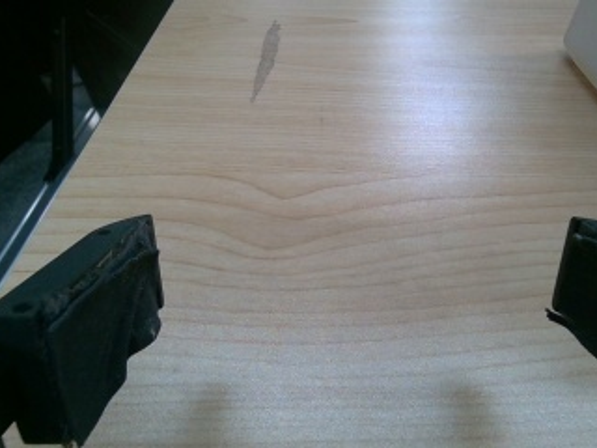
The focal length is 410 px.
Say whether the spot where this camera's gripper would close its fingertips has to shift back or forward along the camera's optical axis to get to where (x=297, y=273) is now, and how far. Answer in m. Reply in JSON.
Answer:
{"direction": "forward", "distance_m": 0.026}

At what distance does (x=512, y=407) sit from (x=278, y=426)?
0.210 feet

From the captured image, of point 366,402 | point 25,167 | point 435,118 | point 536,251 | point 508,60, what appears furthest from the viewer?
point 25,167

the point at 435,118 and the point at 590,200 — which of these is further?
the point at 435,118

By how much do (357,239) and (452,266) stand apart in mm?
34

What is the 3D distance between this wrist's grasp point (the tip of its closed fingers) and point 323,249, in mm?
32

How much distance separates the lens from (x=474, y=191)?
16.3 cm

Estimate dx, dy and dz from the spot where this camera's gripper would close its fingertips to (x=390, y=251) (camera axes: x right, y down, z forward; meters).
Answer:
(0.019, 0.002, 0.031)

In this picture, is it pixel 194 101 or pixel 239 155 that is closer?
pixel 239 155

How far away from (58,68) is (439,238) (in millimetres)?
1267

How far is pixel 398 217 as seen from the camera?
0.154 m

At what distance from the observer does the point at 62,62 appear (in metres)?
1.118

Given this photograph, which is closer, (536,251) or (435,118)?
(536,251)

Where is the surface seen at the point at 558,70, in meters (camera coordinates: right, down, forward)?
(0.150, -0.089, 0.225)

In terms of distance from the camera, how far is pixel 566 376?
0.113 meters

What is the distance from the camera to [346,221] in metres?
0.154

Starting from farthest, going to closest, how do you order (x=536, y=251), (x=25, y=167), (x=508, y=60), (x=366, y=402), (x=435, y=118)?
(x=25, y=167)
(x=508, y=60)
(x=435, y=118)
(x=536, y=251)
(x=366, y=402)

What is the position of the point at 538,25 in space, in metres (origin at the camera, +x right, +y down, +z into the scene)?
(0.161, -0.134, 0.264)

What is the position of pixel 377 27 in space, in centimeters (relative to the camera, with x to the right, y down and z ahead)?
(5.2, -12.9, 26.2)

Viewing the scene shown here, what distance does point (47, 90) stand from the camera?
1115 mm

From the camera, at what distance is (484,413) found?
10.7 cm

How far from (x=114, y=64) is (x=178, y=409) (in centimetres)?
129.6

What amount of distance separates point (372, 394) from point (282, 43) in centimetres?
21.0

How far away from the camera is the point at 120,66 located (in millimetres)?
1190

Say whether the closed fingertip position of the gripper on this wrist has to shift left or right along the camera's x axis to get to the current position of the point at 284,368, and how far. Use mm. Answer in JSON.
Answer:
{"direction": "left", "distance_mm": 18}

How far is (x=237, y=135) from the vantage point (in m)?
0.189
